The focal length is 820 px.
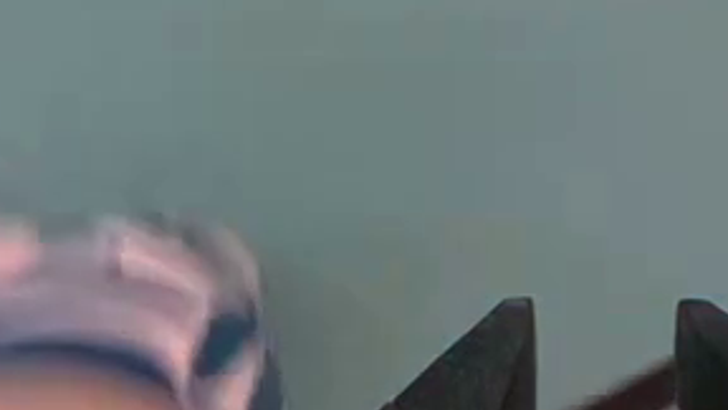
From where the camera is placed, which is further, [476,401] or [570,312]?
[570,312]

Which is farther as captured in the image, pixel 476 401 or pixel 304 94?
pixel 304 94

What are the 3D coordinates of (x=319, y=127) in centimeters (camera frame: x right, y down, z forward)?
(-1.1, -2.2, 24.4)

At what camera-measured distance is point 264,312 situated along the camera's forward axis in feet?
0.88

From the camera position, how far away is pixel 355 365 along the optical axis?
0.28 meters

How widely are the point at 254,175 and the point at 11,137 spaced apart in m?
0.06

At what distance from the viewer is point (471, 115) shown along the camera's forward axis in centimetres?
24.4

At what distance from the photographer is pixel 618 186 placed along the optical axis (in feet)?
0.84

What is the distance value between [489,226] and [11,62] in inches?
5.49

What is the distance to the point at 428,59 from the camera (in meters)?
0.24

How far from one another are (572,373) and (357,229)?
0.311 ft

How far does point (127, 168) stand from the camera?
248mm

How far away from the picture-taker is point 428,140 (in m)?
0.25

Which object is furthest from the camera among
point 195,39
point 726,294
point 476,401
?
point 726,294

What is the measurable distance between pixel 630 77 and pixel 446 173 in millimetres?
64

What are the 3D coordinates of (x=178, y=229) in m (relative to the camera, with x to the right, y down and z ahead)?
(-0.052, 0.007, 0.255)

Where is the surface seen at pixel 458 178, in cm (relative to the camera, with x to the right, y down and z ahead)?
(3.0, -0.8, 25.2)

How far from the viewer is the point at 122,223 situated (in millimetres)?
253

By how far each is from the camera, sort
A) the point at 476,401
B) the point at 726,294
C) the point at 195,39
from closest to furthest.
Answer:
the point at 476,401, the point at 195,39, the point at 726,294

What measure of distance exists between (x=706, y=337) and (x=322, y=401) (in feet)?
0.69

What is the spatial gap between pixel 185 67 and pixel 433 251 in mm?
91

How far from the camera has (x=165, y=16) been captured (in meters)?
0.23
